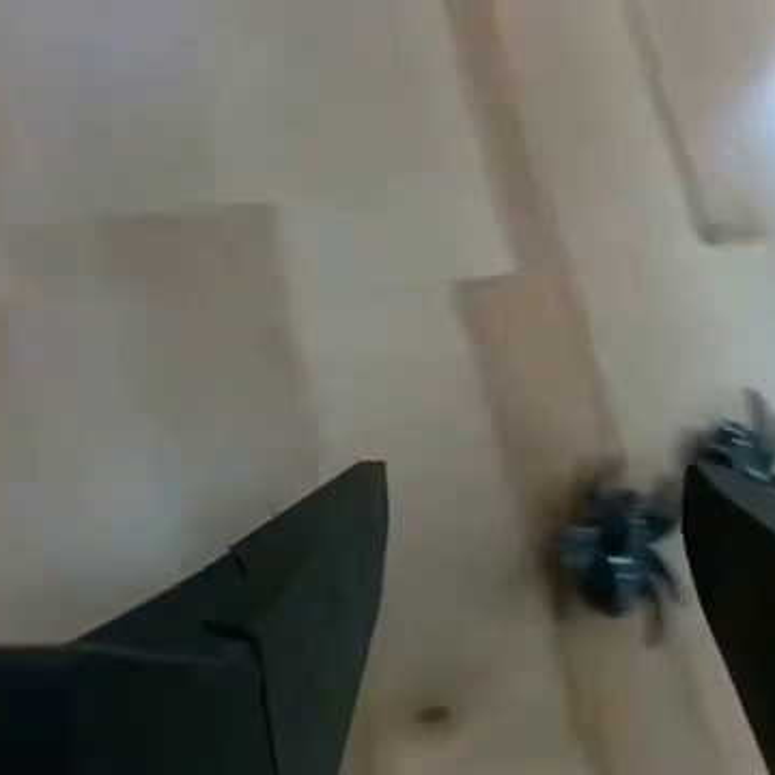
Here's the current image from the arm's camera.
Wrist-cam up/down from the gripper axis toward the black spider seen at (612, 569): down
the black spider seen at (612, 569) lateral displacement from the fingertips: right: 1.2 cm
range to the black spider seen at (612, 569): 12.7 cm
